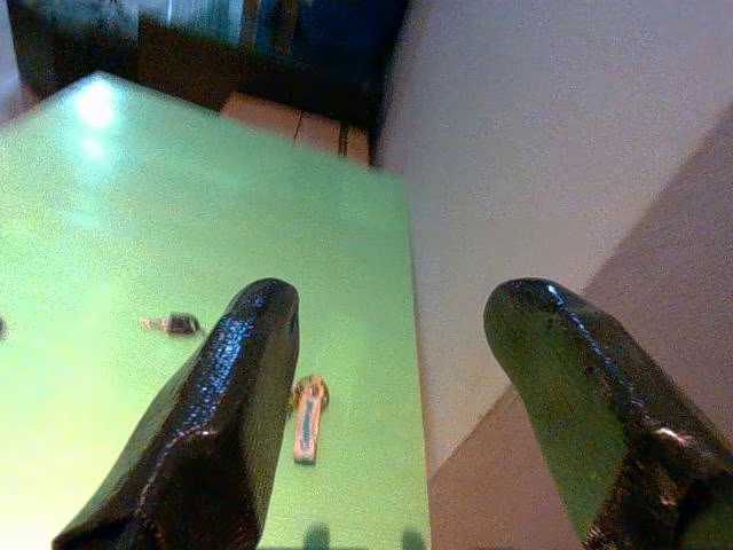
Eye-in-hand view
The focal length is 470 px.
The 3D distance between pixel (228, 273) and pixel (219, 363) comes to 34.7cm.
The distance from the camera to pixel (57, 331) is 30.9cm.
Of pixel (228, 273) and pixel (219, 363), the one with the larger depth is pixel (228, 273).
